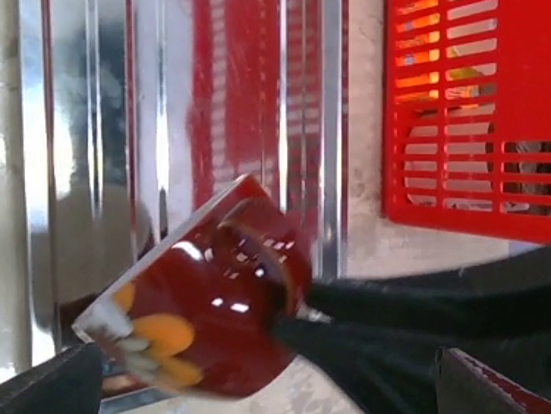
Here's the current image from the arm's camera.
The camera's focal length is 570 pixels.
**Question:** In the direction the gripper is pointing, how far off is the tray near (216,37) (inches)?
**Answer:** 10.6 inches.

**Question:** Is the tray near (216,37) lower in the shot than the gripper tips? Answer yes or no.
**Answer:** No.

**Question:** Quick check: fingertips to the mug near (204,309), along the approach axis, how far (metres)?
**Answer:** 0.055 metres.

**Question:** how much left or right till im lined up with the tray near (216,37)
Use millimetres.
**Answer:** 42 millimetres to the left.

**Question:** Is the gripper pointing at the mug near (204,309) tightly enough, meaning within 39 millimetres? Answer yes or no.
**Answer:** No.

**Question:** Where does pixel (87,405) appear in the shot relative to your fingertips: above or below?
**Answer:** Below.

